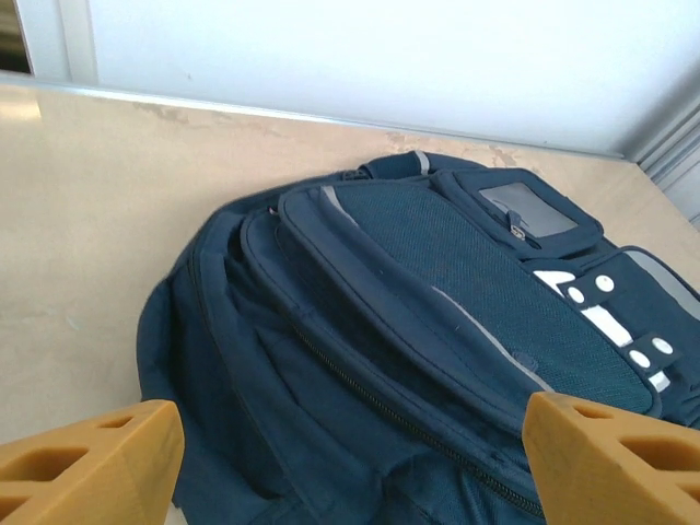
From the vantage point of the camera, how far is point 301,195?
295mm

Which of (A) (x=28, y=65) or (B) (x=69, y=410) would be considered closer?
(B) (x=69, y=410)

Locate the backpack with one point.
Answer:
(438, 295)

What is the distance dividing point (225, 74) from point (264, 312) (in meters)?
0.368

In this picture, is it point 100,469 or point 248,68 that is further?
point 248,68

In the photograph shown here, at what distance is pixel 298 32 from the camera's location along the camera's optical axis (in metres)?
0.477

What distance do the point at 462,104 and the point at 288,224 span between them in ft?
1.571

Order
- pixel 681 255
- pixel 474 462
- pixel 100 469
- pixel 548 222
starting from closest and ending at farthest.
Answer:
pixel 100 469 < pixel 474 462 < pixel 548 222 < pixel 681 255

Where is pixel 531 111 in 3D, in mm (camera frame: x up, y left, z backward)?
(246, -300, -692)

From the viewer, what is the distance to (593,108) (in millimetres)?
732

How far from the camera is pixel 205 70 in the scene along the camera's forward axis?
0.484m

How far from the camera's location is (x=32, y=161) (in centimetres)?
34.7

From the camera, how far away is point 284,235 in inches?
10.39

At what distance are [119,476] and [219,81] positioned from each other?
0.508 metres

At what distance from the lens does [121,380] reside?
269 millimetres

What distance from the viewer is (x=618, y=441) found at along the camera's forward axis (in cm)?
6.9

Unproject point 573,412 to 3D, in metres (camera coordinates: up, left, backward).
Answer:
(-0.028, -0.042, -0.079)

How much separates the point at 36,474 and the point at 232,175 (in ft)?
1.197
